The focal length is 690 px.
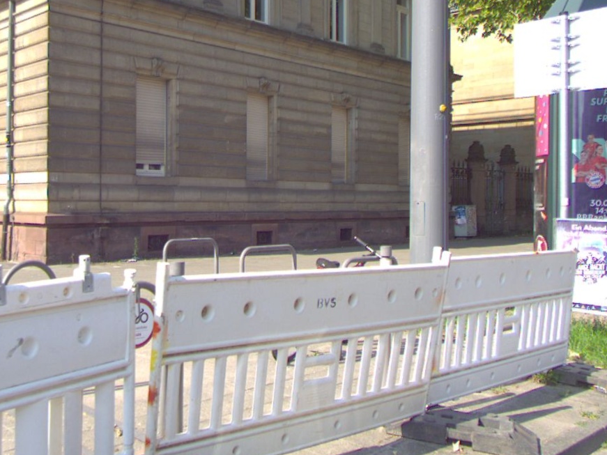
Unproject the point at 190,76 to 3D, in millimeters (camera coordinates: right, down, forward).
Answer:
(-2522, -3262, 15325)

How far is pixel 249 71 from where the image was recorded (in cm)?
1683

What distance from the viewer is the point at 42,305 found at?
7.93 metres

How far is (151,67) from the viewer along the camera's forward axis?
14.5m

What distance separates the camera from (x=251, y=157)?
1746 centimetres

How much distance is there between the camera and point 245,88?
16.7 metres

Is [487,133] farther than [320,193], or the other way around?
[487,133]

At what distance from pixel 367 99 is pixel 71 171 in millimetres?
10348

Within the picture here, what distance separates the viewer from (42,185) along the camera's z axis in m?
12.6

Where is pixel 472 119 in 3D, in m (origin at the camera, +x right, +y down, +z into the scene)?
(7.18, -4.60, 32.43)

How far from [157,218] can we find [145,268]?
2.56m

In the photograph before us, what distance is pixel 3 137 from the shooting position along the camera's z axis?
13.6 metres

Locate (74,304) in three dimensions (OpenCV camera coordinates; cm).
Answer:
(-275, 91, 809)

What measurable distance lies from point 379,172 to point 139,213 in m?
9.24

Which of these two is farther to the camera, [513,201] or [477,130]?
[477,130]

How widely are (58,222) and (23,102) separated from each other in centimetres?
252

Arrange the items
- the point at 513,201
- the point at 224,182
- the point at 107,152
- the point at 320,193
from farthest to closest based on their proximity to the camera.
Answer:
the point at 513,201 > the point at 320,193 > the point at 224,182 > the point at 107,152

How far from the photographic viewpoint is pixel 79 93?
12999 mm

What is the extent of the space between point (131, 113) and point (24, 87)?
88.8 inches

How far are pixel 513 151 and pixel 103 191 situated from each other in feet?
64.0

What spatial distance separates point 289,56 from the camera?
1798 centimetres

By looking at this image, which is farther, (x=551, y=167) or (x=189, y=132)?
(x=189, y=132)

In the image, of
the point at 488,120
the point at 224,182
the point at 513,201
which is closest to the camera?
the point at 224,182
